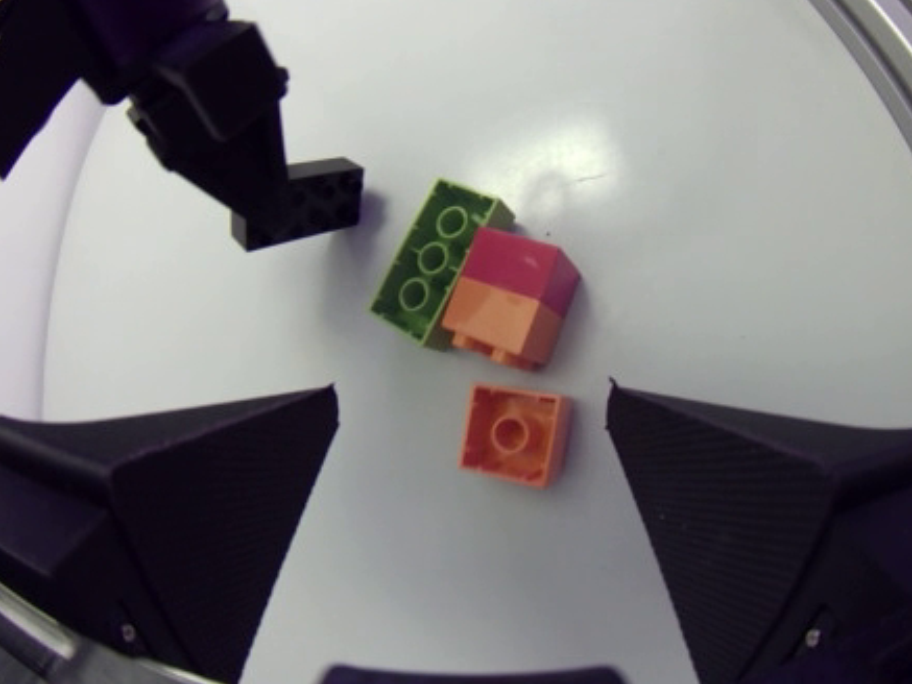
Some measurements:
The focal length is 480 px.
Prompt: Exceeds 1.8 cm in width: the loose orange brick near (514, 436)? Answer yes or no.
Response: yes

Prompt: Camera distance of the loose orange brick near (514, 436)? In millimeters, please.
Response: Estimated at 155 mm.

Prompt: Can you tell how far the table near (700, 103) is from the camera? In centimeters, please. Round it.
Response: The table near (700, 103) sits about 17 cm away.

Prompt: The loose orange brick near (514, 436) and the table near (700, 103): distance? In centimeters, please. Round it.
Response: I'd say 15 cm.

